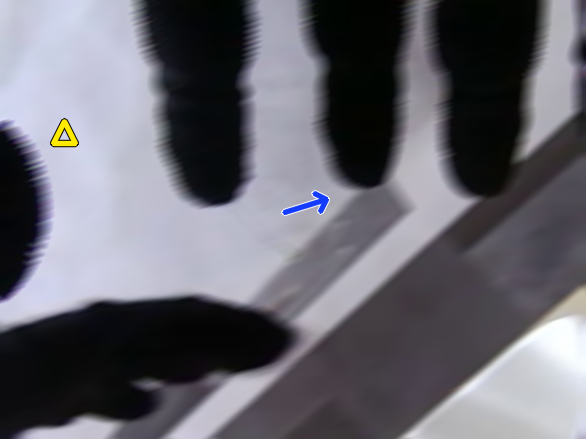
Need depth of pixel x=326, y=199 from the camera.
456 mm.

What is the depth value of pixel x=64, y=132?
502 mm.

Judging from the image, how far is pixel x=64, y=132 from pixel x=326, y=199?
214 mm.

